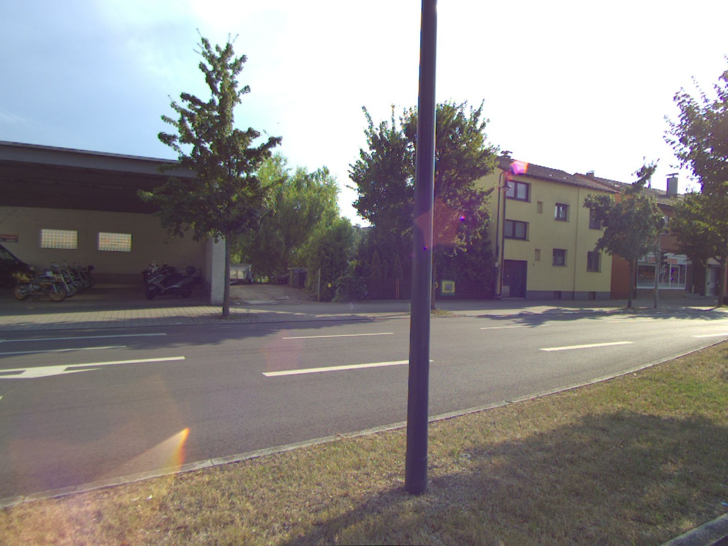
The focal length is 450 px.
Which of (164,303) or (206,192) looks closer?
(206,192)

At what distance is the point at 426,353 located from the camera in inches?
324

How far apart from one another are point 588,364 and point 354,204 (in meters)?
11.0

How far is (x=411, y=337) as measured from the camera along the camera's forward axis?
10.5 m

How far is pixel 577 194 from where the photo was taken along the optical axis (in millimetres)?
28276

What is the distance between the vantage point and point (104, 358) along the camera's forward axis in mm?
7494

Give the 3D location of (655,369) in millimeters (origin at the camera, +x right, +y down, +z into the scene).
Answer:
(4350, 1381, 6494)

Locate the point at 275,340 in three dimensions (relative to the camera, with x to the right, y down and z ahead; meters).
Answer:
(-1.89, 1.38, 9.64)

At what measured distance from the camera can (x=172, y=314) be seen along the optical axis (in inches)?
544

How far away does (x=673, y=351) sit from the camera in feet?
26.9

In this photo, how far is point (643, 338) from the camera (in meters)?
10.7

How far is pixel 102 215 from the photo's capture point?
3271 centimetres

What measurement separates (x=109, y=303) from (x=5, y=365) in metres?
10.1

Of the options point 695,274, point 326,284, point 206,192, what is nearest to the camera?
point 206,192

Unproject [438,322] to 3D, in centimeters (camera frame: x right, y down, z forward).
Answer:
(225, 145, 1347)

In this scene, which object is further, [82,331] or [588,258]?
[588,258]

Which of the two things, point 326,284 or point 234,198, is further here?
point 326,284

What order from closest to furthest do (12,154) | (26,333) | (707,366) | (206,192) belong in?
1. (707,366)
2. (26,333)
3. (206,192)
4. (12,154)

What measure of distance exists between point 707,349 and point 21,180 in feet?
86.6

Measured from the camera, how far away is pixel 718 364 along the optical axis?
699cm

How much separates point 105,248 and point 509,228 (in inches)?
1094

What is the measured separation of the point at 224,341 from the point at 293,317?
5.03 m

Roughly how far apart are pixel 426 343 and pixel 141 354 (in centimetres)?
539
